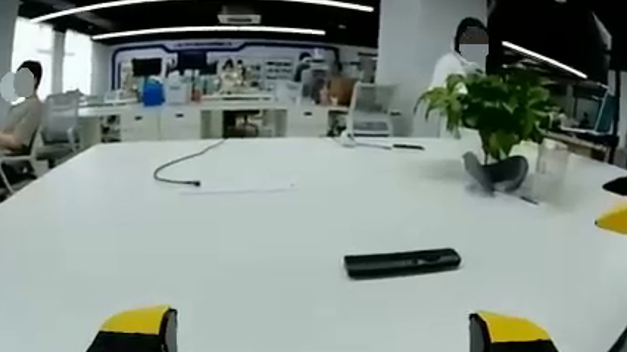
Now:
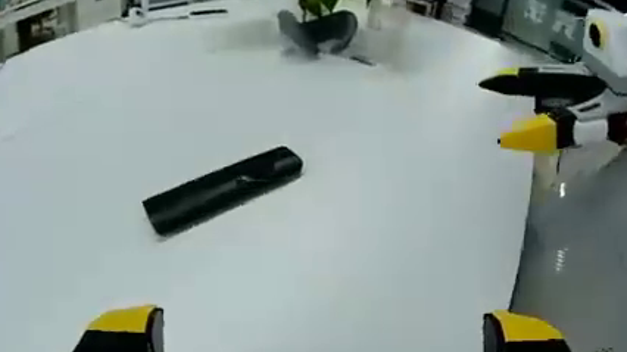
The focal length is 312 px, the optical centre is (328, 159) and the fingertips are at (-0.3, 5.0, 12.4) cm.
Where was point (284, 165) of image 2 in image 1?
[447, 259]
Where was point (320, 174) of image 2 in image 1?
[475, 270]
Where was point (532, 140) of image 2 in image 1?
[620, 222]
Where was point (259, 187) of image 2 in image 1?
[427, 268]
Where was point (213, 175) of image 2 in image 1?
[398, 254]
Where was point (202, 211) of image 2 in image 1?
[385, 272]
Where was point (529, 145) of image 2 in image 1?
[618, 226]
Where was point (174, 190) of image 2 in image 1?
[368, 256]
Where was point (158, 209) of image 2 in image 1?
[354, 263]
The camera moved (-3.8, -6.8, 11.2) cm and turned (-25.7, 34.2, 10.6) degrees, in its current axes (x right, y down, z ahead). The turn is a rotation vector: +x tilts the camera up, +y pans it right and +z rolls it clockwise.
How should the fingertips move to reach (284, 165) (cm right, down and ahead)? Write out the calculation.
Same point in image 1: (447, 259)
Lens distortion: too large to triangulate
Estimated depth ~ 29.3 cm
Right of the camera = (x - centre x) * depth / focal length = (284 - 328) * 29.3 / 312 = -4.1 cm
Down from the camera = (y - centre y) * depth / focal length = (165 - 159) * 29.3 / 312 = 0.6 cm
Offset = (right, down, depth) - fingertips = (-4.1, 0.6, 29.3) - (-0.3, 5.0, 12.4) = (-3.8, -4.4, 16.9) cm
Would closing now pinch that exact spot? no
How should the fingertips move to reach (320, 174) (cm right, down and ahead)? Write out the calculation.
Same point in image 1: (475, 270)
Lens distortion: too large to triangulate
Estimated depth ~ 31.2 cm
Right of the camera = (x - centre x) * depth / focal length = (320 - 328) * 31.2 / 312 = -0.8 cm
Down from the camera = (y - centre y) * depth / focal length = (174 - 159) * 31.2 / 312 = 1.5 cm
Offset = (right, down, depth) - fingertips = (-0.8, 1.5, 31.2) - (-0.3, 5.0, 12.4) = (-0.5, -3.5, 18.8) cm
Would closing now pinch that exact spot? no
